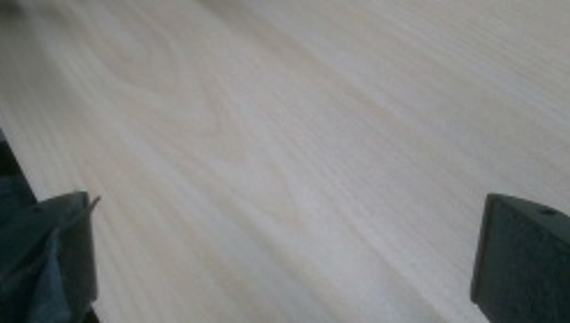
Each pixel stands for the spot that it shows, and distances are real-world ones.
Measured point to point, the spot at pixel x=264, y=134 and the spot at pixel x=289, y=298 are 5.9 cm apart.
The spot at pixel x=273, y=14 and the spot at pixel x=135, y=109 are 6.8 cm apart.
In this image, the depth of the spot at pixel x=289, y=298 is roughly 13.4 cm.
The actual distance between the spot at pixel x=361, y=28 and the spot at pixel x=102, y=26 is close to 11.5 cm.
The spot at pixel x=340, y=201 has a depth from the camera of 14.9 cm.
The depth of the spot at pixel x=264, y=134 is 17.0 cm.
